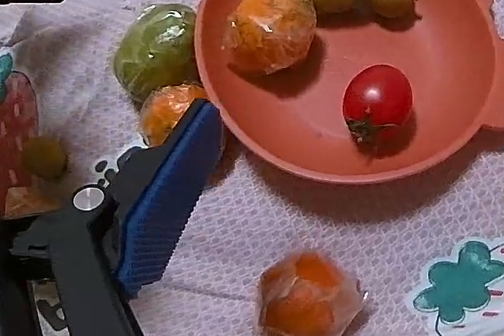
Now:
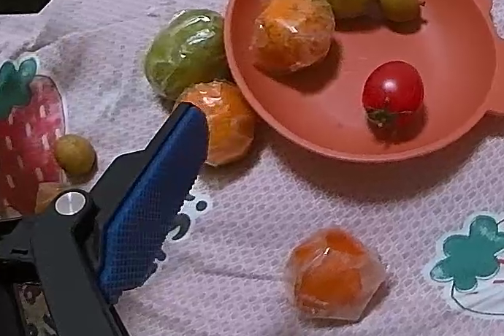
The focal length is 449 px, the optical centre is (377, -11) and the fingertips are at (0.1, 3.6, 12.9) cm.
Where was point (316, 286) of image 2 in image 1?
[282, 318]
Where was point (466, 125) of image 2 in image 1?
[459, 140]
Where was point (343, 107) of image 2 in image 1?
[323, 114]
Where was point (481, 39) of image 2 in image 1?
[480, 39]
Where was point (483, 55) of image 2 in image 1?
[481, 58]
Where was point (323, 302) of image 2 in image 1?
[290, 335]
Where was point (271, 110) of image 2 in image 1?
[239, 119]
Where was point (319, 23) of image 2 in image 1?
[297, 21]
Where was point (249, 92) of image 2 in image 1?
[217, 98]
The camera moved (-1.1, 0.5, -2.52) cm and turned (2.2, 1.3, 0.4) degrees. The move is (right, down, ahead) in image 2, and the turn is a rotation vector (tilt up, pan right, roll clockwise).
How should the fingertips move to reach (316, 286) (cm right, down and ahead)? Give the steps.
In image 1: (282, 318)
Lens distortion: too large to triangulate
Depth by eye: about 13.8 cm
Right of the camera: about -2.3 cm
Down from the camera: about 11.0 cm
Offset = (right, down, depth) - fingertips = (-2.3, 11.0, 13.8) - (0.1, 3.6, 12.9) = (-2.4, 7.4, 0.9) cm
Would the fingertips close on that exact spot? no
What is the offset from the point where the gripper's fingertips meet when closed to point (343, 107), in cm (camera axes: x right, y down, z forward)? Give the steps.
In image 1: (323, 114)
Lens distortion: small
Corrected for the turn = (323, 114) rotated by (-2.2, -1.3, -0.4) degrees = (313, 134)
Disparity in x = 313 - 343 = -30 px
Pixels from centre = 313 - 377 = -64 px
Depth = (focal length * move right - pixels from centre * move ahead) / disparity = (449 * (-1.1) - (-64) * (-2.52)) / (-30) = (-493.9 - 161.28) / (-30) = -655.18 / (-30) = 21.8 cm
Right of the camera: about -1.7 cm
Down from the camera: about 5.9 cm
Offset = (right, down, depth) - fingertips = (-1.7, 5.9, 21.8) - (0.1, 3.6, 12.9) = (-1.8, 2.3, 8.9) cm
Would the fingertips close on that exact spot? no
